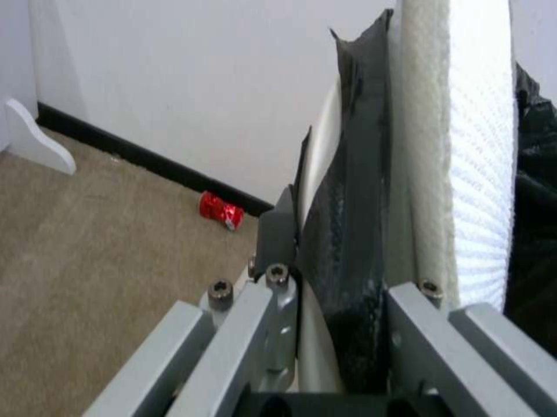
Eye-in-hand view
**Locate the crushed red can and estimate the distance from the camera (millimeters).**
column 221, row 209, 862 millimetres

